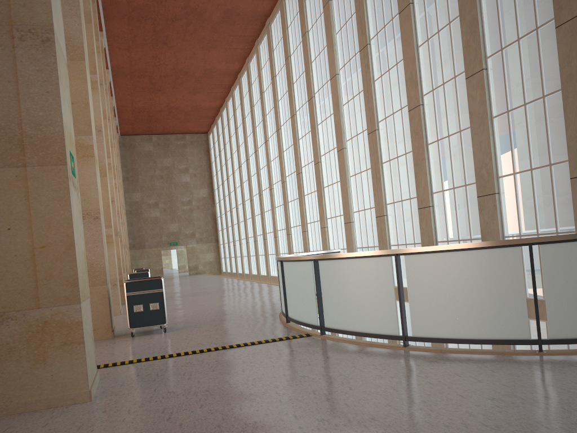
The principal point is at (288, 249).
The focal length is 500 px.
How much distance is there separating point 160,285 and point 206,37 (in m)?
26.6

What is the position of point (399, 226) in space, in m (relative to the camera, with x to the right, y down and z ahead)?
(4.35, -0.89, 19.47)

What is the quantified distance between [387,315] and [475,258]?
1950 millimetres

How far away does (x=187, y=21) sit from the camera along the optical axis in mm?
32337

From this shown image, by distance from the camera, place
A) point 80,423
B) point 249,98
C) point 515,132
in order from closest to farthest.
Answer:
point 80,423 → point 515,132 → point 249,98

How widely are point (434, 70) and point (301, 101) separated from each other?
13.4 meters

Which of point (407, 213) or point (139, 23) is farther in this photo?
point (139, 23)

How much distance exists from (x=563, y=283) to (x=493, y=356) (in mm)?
1500

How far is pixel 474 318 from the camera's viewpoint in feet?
26.4

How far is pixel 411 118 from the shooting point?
58.0 ft

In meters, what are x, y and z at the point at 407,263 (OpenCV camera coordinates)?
(2.09, 0.25, 8.74)

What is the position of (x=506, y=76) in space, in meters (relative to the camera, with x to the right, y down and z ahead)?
(5.84, -4.61, 13.37)

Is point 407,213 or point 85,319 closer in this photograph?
point 85,319

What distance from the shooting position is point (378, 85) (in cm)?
2005

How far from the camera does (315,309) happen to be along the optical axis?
11.1 metres

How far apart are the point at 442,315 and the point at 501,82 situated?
8293 millimetres

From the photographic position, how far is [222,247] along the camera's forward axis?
6001cm

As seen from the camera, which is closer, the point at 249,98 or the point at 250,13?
the point at 250,13

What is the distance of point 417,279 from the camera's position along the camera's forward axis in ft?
28.3

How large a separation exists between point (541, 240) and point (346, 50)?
57.5 ft

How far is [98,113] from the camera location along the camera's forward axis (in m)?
20.0

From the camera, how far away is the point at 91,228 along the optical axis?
44.7ft

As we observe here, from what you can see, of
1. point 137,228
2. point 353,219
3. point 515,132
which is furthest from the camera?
point 137,228
